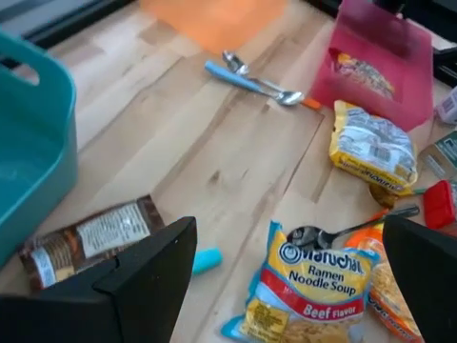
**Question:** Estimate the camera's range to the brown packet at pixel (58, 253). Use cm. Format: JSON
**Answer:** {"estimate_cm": 26.6}

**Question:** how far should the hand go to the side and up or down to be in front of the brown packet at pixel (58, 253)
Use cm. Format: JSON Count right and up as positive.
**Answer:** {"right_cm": -18.9, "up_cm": -10.0}

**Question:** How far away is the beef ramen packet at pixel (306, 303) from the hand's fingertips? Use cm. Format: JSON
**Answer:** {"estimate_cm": 19.5}

